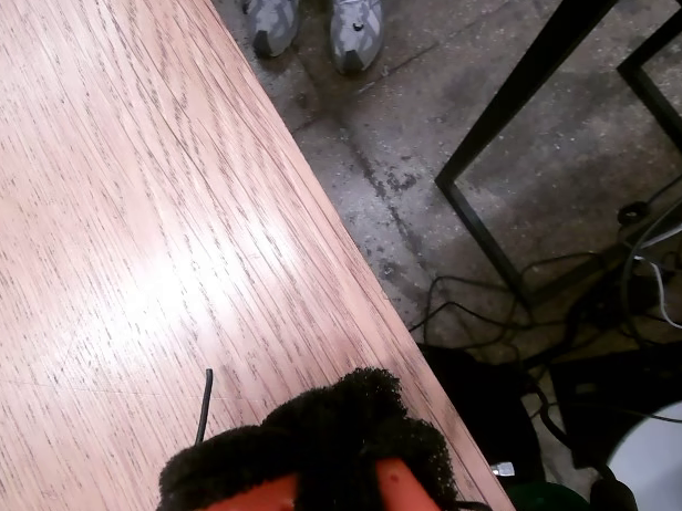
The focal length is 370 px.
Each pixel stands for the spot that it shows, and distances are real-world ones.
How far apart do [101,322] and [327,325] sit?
0.211ft

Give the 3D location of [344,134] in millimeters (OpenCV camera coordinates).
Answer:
(4, -150, 467)

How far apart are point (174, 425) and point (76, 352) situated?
0.04m

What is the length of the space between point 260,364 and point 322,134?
0.41 meters

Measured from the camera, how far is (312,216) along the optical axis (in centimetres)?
10.8

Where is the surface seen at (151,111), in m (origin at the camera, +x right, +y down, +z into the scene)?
(-0.057, -0.043, 0.109)

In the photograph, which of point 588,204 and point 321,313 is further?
point 588,204

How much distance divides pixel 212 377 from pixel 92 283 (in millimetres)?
44

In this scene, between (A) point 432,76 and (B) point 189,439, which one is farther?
(A) point 432,76

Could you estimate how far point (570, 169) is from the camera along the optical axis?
465mm

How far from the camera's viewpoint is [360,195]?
46.4cm

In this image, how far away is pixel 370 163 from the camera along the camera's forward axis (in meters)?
0.47

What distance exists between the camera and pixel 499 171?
467mm

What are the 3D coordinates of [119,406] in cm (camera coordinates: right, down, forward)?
(-6.2, 4.2, 10.0)

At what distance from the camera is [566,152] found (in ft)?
1.53

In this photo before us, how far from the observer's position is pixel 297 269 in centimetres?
10.6

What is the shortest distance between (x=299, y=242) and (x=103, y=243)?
5.7 cm

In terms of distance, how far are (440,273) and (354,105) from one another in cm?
23.0

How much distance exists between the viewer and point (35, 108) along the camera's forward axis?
0.356 feet

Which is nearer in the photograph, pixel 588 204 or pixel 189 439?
pixel 189 439

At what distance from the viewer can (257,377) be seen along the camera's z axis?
10.3 centimetres
